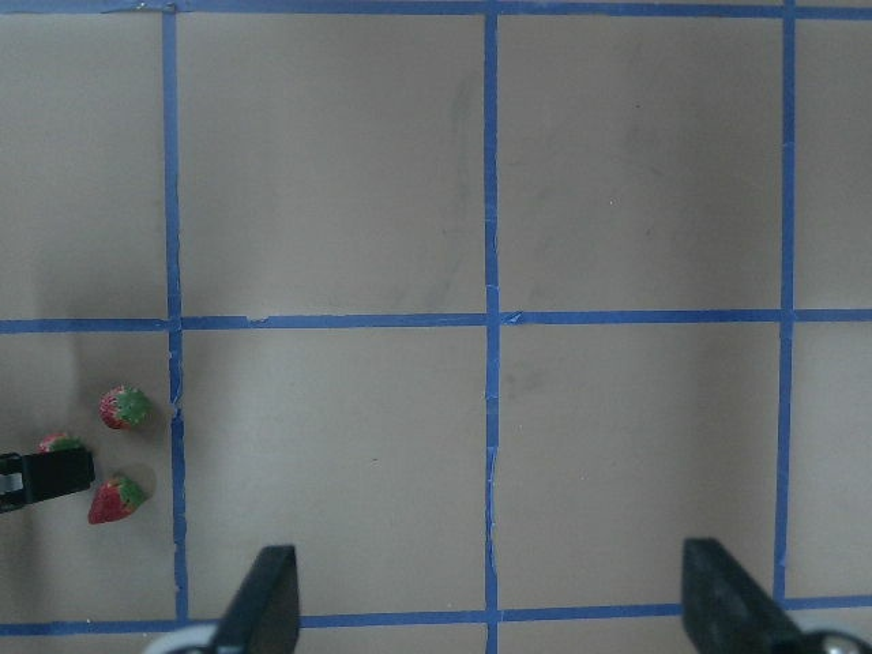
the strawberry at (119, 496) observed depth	18 inches.
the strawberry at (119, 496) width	1 inch.
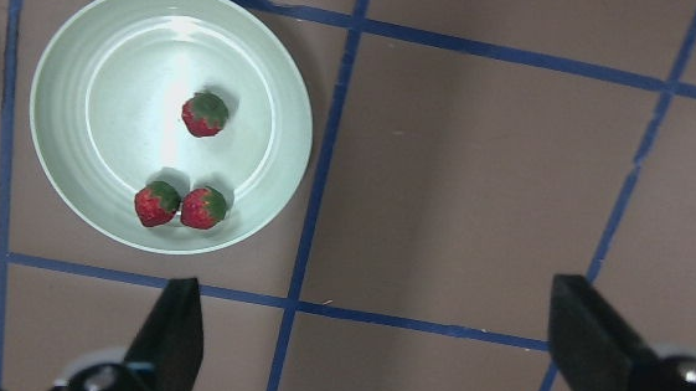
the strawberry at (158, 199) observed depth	17 inches.
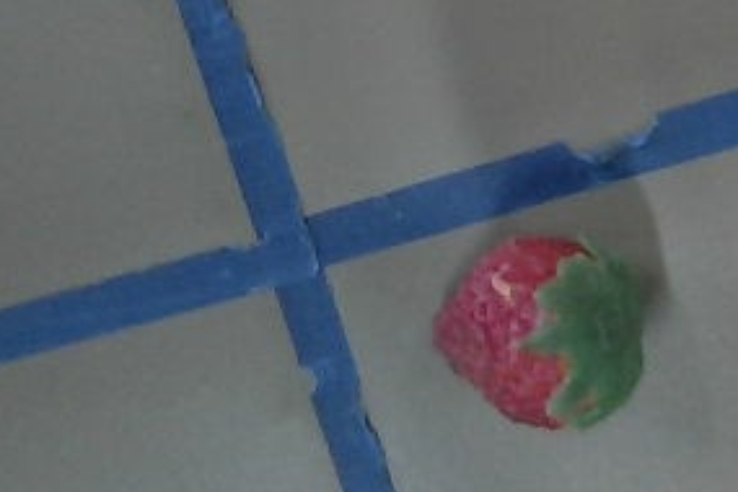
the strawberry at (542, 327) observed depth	7 inches.
